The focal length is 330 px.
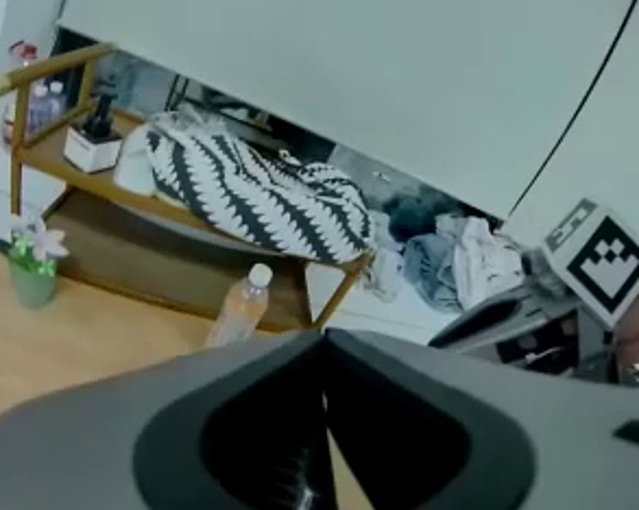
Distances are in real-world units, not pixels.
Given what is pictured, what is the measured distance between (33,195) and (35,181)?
55 millimetres

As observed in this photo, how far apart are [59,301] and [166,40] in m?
0.714

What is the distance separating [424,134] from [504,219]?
1.921 feet

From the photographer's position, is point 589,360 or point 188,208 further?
point 188,208

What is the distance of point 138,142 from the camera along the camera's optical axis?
577 millimetres

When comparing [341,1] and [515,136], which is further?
[515,136]

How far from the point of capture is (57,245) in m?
0.446

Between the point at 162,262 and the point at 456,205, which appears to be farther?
the point at 456,205

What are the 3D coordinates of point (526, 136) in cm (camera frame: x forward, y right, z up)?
(105.3, 78.5, 41.3)

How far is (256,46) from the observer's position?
778 millimetres

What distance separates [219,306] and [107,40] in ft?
2.622

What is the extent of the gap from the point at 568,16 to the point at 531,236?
3.130 feet

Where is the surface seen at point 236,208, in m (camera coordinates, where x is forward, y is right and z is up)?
(0.497, -0.128, 0.069)

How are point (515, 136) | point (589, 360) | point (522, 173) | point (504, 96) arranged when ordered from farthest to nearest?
1. point (522, 173)
2. point (515, 136)
3. point (504, 96)
4. point (589, 360)

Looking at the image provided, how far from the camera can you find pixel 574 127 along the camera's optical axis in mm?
1054

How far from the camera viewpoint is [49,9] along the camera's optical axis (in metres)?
0.589

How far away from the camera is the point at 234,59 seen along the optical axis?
79.5 cm

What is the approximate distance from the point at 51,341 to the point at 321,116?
860mm

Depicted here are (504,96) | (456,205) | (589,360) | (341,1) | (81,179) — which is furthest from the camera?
(456,205)

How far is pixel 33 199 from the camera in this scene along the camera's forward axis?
65.0 centimetres

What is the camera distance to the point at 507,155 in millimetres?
1097

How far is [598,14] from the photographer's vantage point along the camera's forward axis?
0.766 m

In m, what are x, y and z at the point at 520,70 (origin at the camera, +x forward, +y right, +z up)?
(0.890, 0.694, 0.594)
